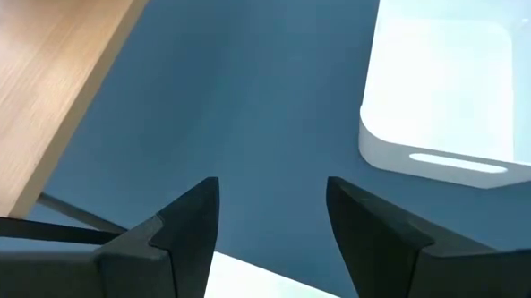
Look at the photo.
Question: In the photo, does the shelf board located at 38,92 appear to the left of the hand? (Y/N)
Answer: Y.

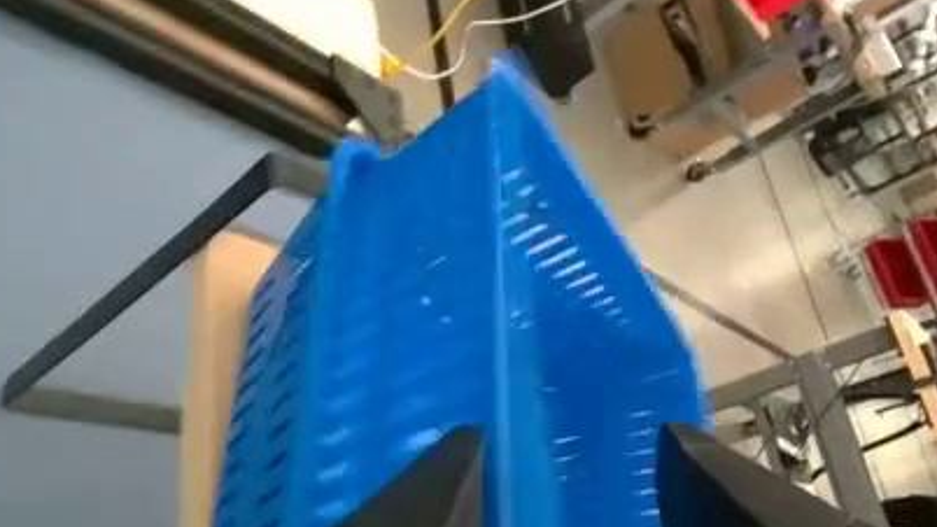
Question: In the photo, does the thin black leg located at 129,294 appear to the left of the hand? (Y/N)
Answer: Y.

